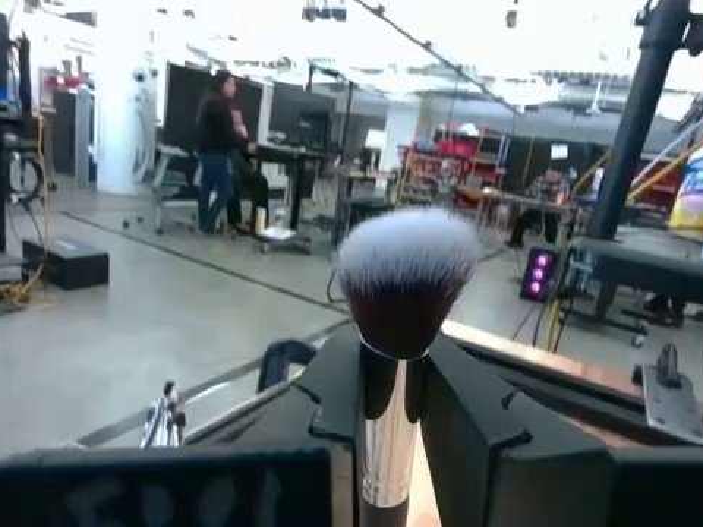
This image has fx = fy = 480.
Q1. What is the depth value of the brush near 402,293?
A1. 0.084 m from the camera.

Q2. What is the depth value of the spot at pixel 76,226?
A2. 4.053 m from the camera.

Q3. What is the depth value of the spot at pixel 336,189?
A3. 5.042 m from the camera.

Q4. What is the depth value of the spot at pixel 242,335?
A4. 2.565 m from the camera.

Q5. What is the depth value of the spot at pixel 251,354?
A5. 2.352 m from the camera.

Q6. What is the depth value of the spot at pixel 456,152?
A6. 5.087 m from the camera.

